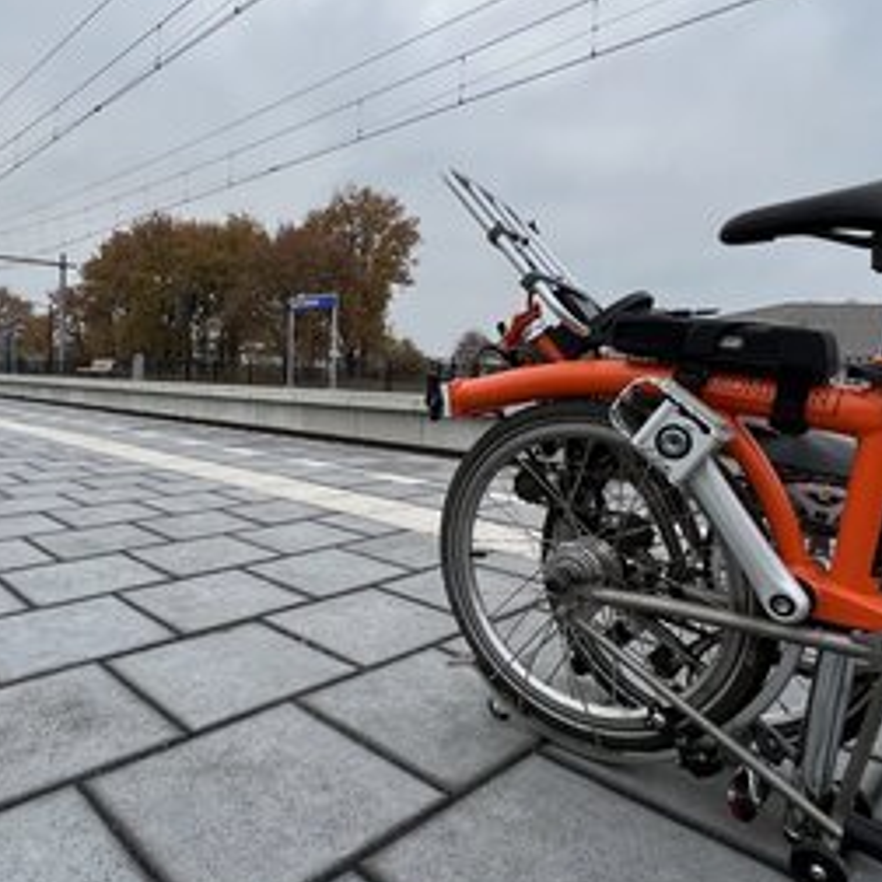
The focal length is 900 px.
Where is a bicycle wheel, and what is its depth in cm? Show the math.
Position in the image: (582, 540)
Endpoints: (488, 432), (673, 740)
Size in pixels = √((673 - 488)² + (740 - 432)²) = 359 px
Physical size ≈ 38.9 cm
Distance = focal length · physical size / size in pixels = 900 · 38.9 / 359 = 97.5 cm
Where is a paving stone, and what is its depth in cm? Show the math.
Position in the image: (257, 810)
Endpoints: (127, 827), (425, 785)
Size in pixels = √((425 - 127)² + (827 - 785)²) = 301 px
Physical size ≈ 28.0 cm
Distance = focal length · physical size / size in pixels = 900 · 28.0 / 301 = 83.7 cm
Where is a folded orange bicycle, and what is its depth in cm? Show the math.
Position in the image: (729, 509)
Endpoints: (652, 747), (827, 194)
Size in pixels = √((827 - 652)² + (747 - 194)²) = 580 px
Physical size ≈ 54.1 cm
Distance = focal length · physical size / size in pixels = 900 · 54.1 / 580 = 83.9 cm
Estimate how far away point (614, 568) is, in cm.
92.3
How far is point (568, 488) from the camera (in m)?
0.987
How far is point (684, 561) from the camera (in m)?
0.893
